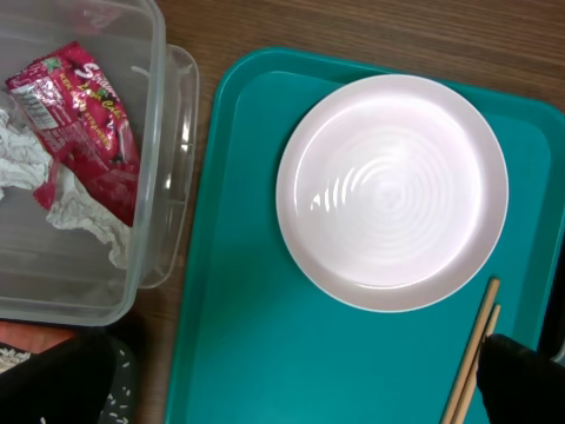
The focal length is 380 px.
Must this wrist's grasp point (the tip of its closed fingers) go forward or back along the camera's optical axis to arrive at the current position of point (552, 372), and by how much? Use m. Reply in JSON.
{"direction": "back", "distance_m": 0.026}

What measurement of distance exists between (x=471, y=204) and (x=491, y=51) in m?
0.130

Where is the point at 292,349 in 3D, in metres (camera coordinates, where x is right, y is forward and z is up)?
(0.009, 0.327, -0.118)

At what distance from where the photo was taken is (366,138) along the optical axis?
30.8cm

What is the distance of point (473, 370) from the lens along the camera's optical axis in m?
0.329

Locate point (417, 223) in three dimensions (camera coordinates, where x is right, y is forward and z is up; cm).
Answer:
(11.3, 31.5, -0.9)

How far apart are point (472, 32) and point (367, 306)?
0.801 ft

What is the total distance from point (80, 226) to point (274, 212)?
146 millimetres

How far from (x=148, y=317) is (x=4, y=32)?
0.806 ft

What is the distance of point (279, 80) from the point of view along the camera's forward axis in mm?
307

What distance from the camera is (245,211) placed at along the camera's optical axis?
31.6 cm

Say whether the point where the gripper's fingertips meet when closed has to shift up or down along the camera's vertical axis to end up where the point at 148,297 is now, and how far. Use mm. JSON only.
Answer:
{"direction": "down", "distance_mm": 37}

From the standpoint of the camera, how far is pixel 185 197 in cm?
31.2

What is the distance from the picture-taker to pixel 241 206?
12.42 inches

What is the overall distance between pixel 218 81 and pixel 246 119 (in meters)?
0.037

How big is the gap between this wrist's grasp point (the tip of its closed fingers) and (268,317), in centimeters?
23.6

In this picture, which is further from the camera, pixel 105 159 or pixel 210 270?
pixel 210 270

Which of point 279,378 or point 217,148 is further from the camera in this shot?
point 279,378

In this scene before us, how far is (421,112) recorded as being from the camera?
30.4 centimetres

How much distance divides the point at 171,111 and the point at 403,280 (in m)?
0.232

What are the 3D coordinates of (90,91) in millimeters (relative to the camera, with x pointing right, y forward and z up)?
(-139, 282, 88)

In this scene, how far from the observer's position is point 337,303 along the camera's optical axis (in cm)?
32.5

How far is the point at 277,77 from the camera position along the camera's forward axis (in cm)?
30.7

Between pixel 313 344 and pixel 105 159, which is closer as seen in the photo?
pixel 105 159

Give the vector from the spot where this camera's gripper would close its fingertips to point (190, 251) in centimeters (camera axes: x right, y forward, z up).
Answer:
(-7.6, 21.2, 0.3)
